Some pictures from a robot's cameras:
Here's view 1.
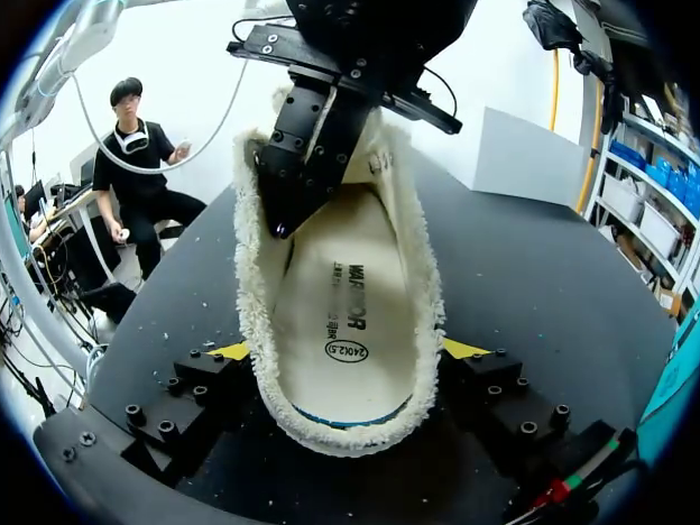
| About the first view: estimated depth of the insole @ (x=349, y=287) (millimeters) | 129 |
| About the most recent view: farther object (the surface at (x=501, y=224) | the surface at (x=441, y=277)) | surface at (x=501, y=224) |
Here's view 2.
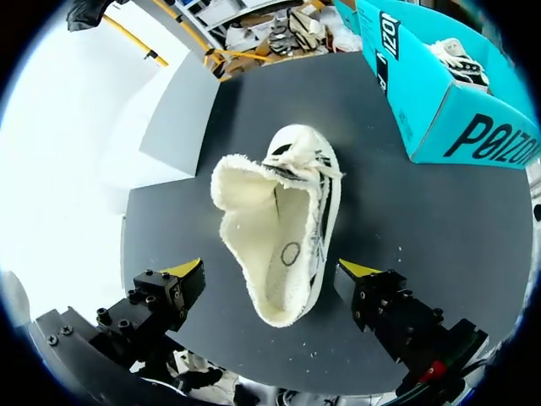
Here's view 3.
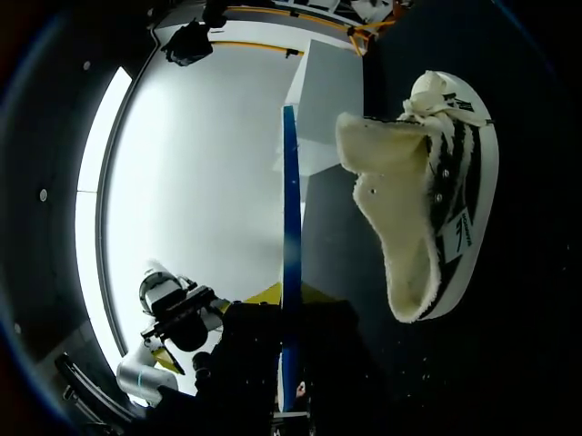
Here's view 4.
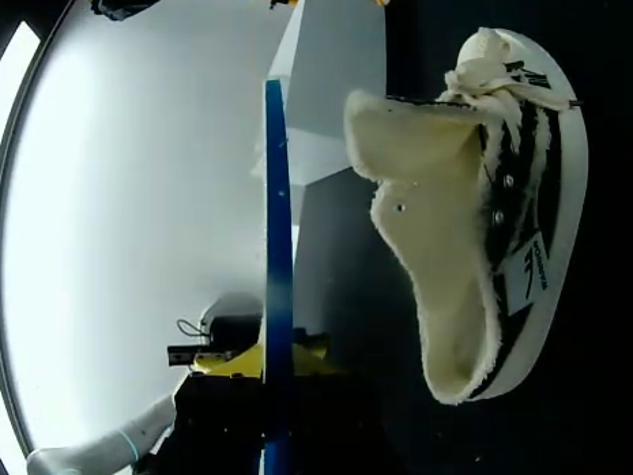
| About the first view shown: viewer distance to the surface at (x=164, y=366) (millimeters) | 100 |
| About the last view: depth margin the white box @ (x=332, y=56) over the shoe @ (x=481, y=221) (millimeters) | 244 |
